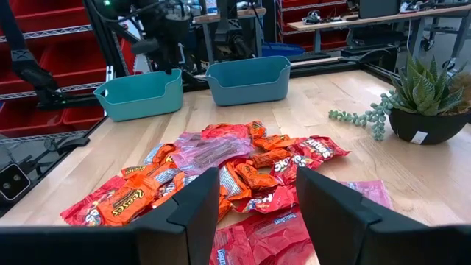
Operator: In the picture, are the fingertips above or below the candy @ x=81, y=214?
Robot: The fingertips appear above the candy @ x=81, y=214 in the picture.
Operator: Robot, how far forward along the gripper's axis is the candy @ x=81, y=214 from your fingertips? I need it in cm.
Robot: In the gripper's forward direction, the gap from the tips to the candy @ x=81, y=214 measures 14 cm.
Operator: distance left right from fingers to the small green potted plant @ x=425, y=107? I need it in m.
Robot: The sideways correction needed to align the end effector with the small green potted plant @ x=425, y=107 is 0.24 m right.
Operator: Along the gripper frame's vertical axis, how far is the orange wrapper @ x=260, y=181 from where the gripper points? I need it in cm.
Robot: The TCP, moving up or down in the tool frame to center on the orange wrapper @ x=260, y=181, needs to go 10 cm down.
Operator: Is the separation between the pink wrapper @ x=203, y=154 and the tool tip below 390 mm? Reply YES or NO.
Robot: YES.
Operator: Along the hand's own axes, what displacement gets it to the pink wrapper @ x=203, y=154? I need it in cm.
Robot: Measured from the fingertips in the gripper's own frame, the pink wrapper @ x=203, y=154 lies 6 cm left, 10 cm down and 22 cm forward.
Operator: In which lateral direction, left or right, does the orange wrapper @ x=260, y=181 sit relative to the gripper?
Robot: To grasp the orange wrapper @ x=260, y=181, the jaws have to slide right.
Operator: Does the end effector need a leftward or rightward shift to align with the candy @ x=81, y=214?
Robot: The candy @ x=81, y=214 lies to the gripper's left.
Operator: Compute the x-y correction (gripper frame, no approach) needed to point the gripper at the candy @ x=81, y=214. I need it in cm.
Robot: Aligning the claw with the candy @ x=81, y=214 in the tool frame takes 20 cm left and 14 cm down.
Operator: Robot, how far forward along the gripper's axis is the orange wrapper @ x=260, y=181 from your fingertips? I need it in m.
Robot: Depth-wise, along the approach, the orange wrapper @ x=260, y=181 lies in front of the fingers by 0.16 m.
